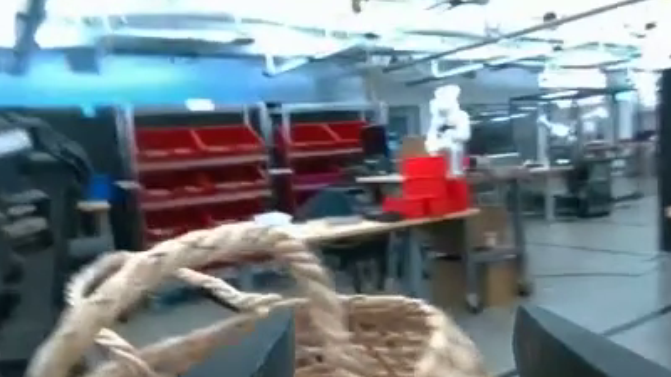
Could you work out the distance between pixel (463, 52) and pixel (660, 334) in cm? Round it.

about 363 centimetres

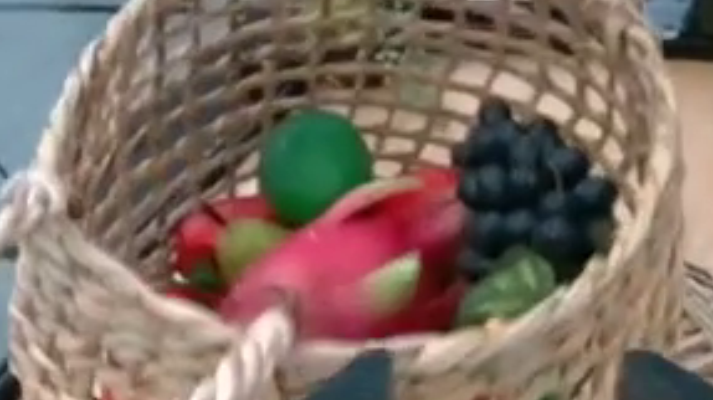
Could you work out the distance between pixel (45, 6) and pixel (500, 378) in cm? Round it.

about 402 centimetres

